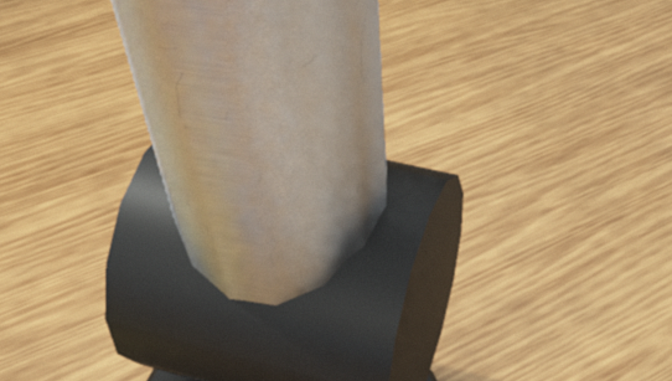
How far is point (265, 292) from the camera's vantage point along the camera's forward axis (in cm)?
37.8

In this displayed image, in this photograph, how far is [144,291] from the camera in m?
0.399

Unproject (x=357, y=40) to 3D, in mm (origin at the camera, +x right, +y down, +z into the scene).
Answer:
(6, -42, 316)

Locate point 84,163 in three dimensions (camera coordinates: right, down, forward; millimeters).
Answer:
(-155, -17, 686)

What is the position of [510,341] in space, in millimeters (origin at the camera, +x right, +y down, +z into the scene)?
(88, 76, 560)

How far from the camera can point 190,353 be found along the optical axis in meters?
0.405

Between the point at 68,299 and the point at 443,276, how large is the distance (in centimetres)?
23.0

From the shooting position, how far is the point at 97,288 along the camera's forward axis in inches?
23.07

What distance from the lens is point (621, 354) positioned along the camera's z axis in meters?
0.555

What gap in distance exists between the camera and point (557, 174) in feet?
2.261

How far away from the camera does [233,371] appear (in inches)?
15.92

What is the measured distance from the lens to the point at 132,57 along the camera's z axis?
12.72 inches

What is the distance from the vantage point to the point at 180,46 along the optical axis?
11.71 inches
